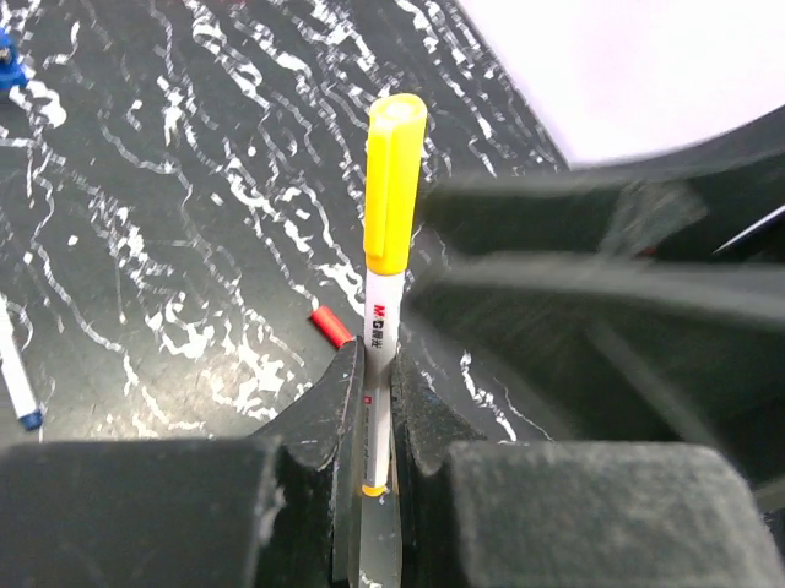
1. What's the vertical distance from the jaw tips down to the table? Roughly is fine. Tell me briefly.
The tips are 0.20 metres up.
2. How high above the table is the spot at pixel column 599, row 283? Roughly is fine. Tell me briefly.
It's 0.28 metres up.
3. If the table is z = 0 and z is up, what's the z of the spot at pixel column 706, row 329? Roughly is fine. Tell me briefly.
Its height is 0.28 metres.
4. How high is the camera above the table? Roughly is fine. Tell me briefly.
The camera is at 0.33 metres.
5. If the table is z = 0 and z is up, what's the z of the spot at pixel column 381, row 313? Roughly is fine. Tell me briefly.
Its height is 0.22 metres.
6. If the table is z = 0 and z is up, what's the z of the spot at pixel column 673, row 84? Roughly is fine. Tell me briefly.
Its height is 0.13 metres.
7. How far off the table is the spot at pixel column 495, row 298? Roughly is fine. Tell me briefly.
Its height is 0.26 metres.
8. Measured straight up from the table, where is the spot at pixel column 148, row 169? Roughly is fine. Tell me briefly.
Its height is 0.00 metres.
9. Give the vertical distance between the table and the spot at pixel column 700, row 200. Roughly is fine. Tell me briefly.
It's 0.28 metres up.
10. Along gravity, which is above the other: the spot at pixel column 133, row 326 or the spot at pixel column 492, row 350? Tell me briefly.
It's the spot at pixel column 492, row 350.
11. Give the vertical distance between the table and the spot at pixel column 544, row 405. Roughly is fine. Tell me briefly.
It's 0.25 metres up.
